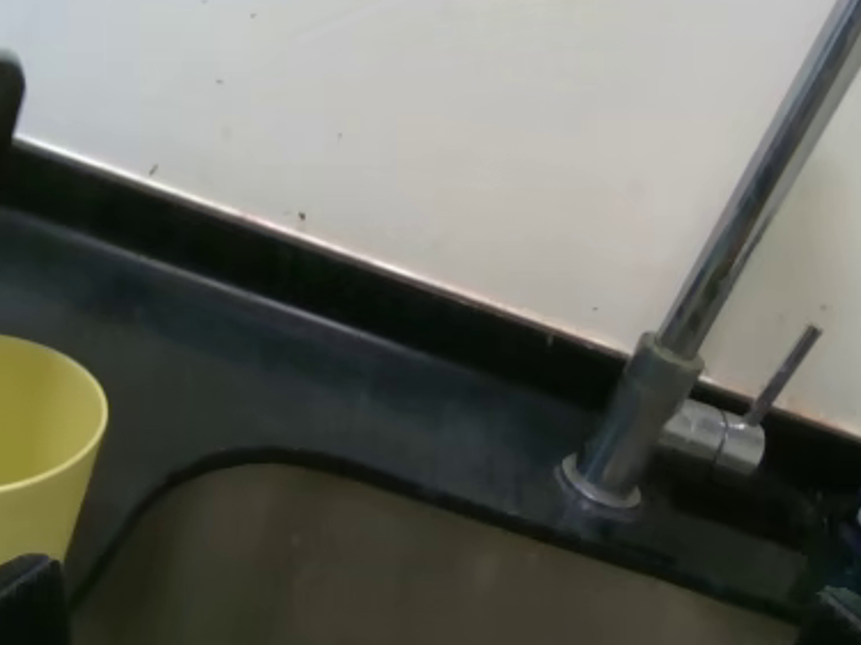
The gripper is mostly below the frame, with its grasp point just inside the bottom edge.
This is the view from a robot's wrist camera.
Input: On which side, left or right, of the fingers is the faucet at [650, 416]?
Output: The faucet at [650, 416]? right.
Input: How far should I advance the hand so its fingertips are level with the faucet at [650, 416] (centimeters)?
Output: 27.4 cm ahead.
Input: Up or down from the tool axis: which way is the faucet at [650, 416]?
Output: Move the gripper down.
